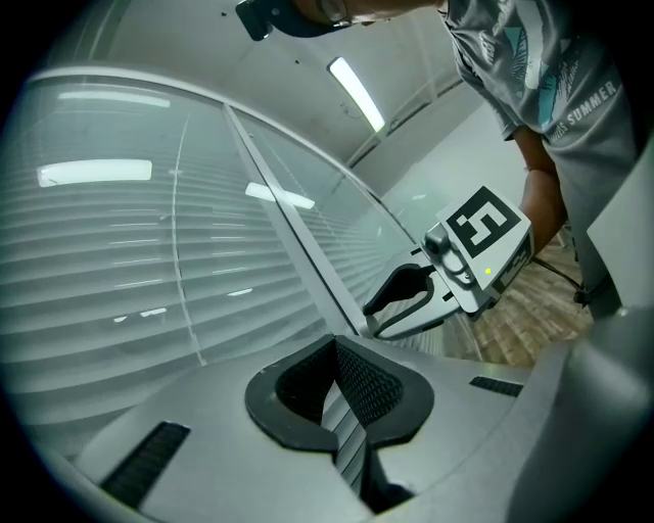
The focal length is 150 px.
the spot at (x=375, y=155) camera range	2.824 m.
camera proximity the spot at (x=235, y=214) vs the spot at (x=410, y=230)	The spot at (x=235, y=214).
front-most of the spot at (x=227, y=229), the spot at (x=201, y=328)	The spot at (x=201, y=328).
Distance (the spot at (x=237, y=234), the spot at (x=201, y=328))	0.147 m.
the spot at (x=416, y=202) depth estimate	2.613 m.
d(the spot at (x=227, y=229), the spot at (x=235, y=214))	0.044 m.
estimated depth of the spot at (x=237, y=234)	0.218 m.
